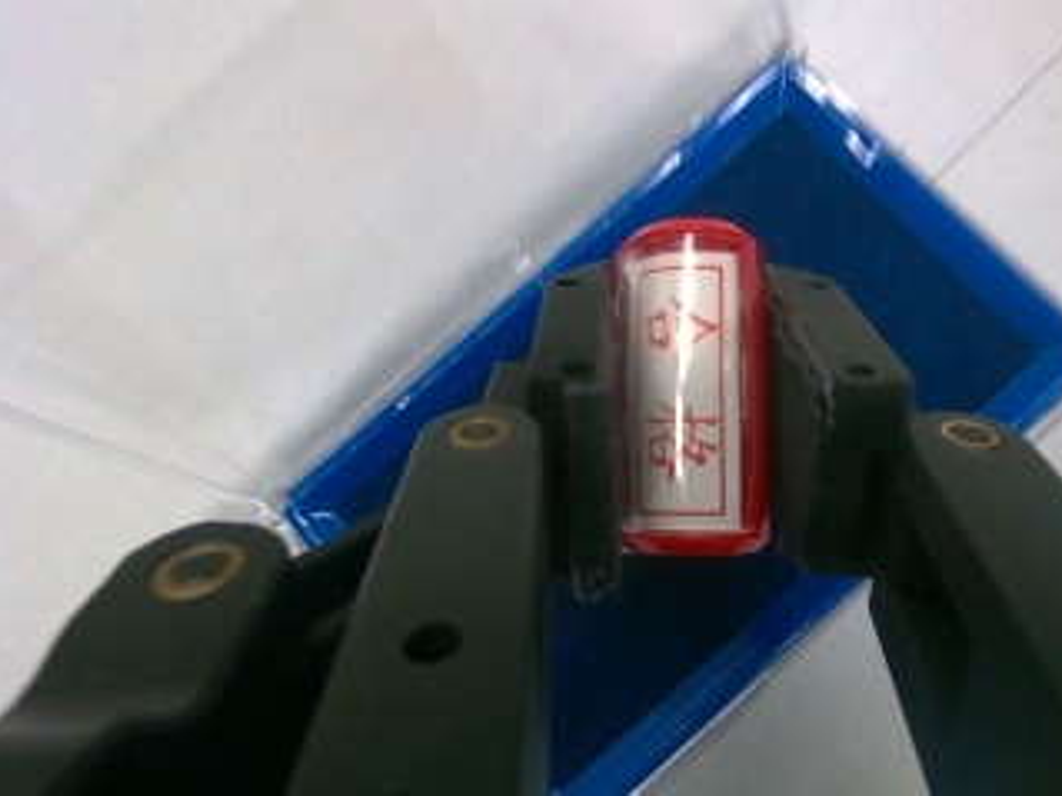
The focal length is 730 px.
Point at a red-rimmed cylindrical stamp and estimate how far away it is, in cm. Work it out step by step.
Location: (687, 271)
Opposite edges: (688, 221), (694, 554)
Size in pixels = √((694 - 688)² + (554 - 221)²) = 333 px
Physical size ≈ 4.8 cm
Distance from the camera = focal length × physical size / size in pixels = 730 × 4.8 / 333 = 10.5 cm
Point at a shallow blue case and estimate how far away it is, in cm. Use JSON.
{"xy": [784, 171], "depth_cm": 13.9}
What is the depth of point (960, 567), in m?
0.066
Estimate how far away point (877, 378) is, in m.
0.082
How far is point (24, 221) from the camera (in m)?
0.169
